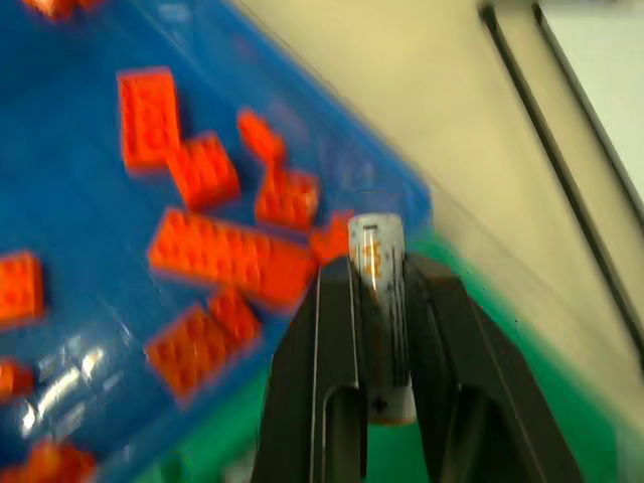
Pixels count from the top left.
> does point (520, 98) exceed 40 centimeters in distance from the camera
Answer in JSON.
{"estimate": false}
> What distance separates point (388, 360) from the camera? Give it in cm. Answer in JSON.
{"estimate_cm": 8.2}
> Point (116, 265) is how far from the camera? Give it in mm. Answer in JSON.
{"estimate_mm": 201}
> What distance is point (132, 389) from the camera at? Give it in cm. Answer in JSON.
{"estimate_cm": 18.2}
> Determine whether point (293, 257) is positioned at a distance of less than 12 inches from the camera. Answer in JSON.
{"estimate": true}
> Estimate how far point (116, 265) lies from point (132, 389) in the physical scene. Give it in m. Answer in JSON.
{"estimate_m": 0.062}
